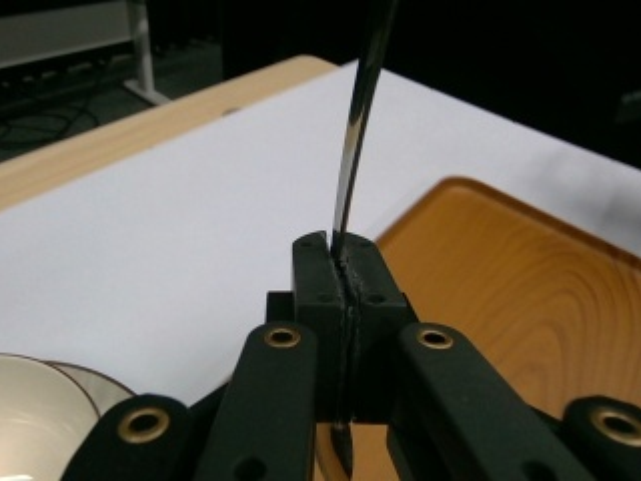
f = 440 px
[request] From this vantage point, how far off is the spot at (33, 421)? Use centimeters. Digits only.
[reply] 17.8
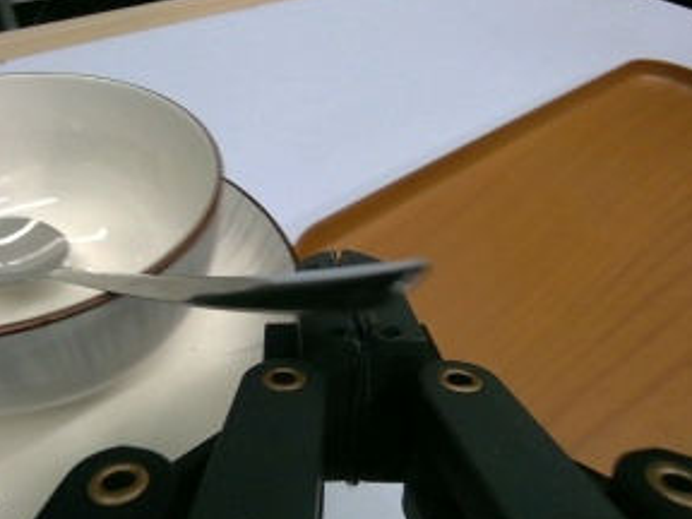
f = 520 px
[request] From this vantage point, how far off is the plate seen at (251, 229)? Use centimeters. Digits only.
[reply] 19.5
